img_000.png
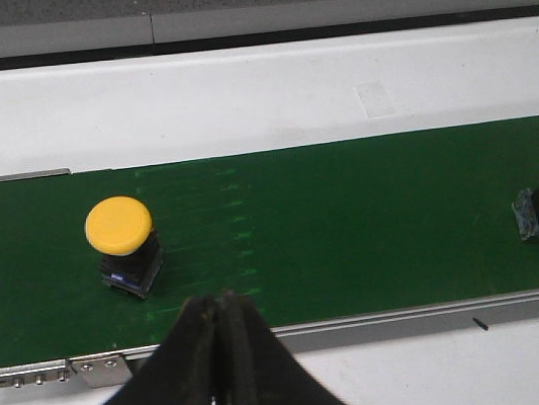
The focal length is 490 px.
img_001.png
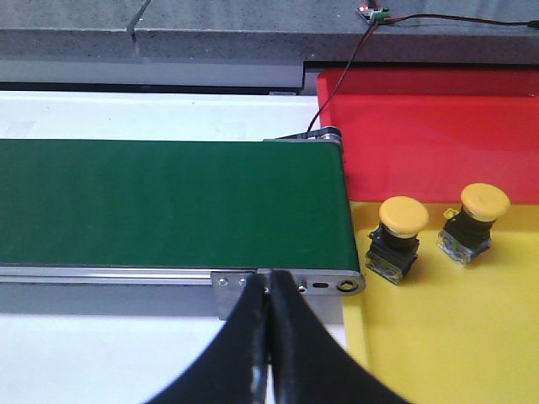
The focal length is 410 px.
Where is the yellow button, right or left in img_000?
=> left
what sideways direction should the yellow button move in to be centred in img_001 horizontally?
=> left
